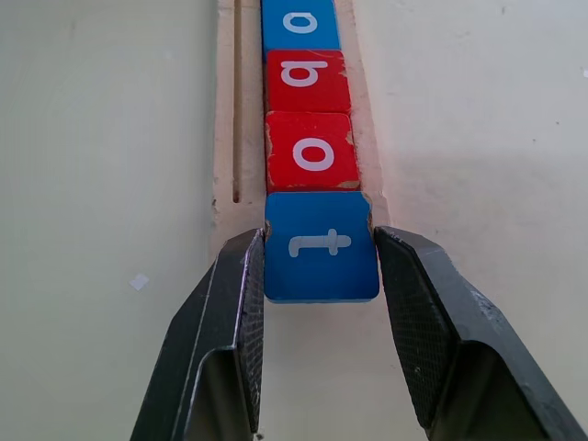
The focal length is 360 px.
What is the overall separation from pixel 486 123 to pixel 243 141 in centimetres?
9.8

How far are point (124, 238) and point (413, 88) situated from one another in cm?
12.6

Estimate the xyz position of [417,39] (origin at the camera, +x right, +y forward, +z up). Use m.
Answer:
(0.057, 0.161, 0.081)

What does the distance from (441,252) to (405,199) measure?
58mm

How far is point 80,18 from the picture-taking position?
0.518ft

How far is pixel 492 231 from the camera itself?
12.7 centimetres

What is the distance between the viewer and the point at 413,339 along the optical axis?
72 mm

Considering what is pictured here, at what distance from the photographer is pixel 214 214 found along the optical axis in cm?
12.1

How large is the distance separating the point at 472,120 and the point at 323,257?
0.095 meters

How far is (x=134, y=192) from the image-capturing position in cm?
12.7

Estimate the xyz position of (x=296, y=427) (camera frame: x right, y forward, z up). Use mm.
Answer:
(2, 95, -55)

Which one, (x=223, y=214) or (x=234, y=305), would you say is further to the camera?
(x=223, y=214)

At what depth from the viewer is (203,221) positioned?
0.123 metres

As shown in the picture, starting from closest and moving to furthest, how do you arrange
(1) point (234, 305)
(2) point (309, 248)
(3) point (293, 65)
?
(1) point (234, 305) < (2) point (309, 248) < (3) point (293, 65)

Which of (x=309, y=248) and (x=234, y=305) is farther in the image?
(x=309, y=248)

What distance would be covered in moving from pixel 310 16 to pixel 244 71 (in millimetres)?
37

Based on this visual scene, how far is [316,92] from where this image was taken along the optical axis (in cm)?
13.4

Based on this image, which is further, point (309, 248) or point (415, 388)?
point (309, 248)

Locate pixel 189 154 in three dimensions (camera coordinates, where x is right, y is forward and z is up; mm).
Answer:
(-37, 133, 24)

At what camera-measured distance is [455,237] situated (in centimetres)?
12.6

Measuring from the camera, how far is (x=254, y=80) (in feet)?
0.466

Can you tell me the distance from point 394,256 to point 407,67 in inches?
4.14

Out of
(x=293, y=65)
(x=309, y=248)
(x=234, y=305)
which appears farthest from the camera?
(x=293, y=65)
